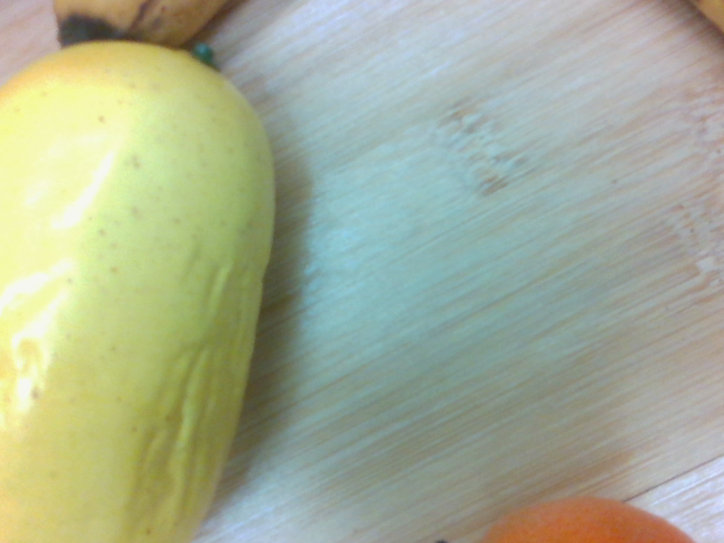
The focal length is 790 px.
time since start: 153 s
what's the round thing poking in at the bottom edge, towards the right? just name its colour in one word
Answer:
orange
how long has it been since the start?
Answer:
153 seconds
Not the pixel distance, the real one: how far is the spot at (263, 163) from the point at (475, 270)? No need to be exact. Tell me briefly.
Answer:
The distance is about 5 cm.
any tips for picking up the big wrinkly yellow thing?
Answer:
grip it gently around the sides
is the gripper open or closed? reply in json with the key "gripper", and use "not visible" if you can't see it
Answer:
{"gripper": "not visible"}
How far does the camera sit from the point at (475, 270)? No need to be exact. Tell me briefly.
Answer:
Maybe 17 cm.
